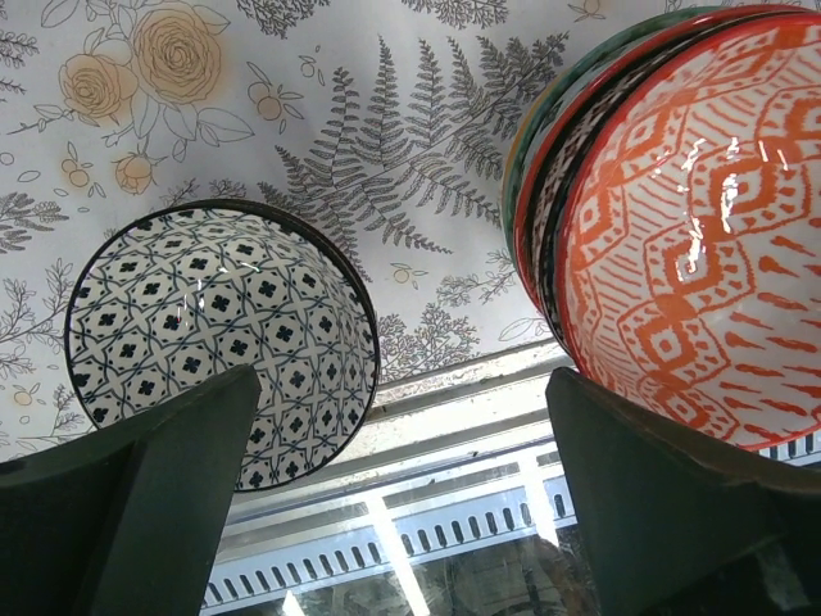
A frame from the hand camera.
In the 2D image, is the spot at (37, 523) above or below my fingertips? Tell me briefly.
In the 2D image, the spot at (37, 523) is below the fingertips.

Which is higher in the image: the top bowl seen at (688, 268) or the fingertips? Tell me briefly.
The top bowl seen at (688, 268) is higher in the image.

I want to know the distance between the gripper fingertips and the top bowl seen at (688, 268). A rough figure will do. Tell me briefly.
Estimated at 0.11 meters.

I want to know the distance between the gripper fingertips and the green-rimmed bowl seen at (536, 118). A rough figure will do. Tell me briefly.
Estimated at 0.10 meters.

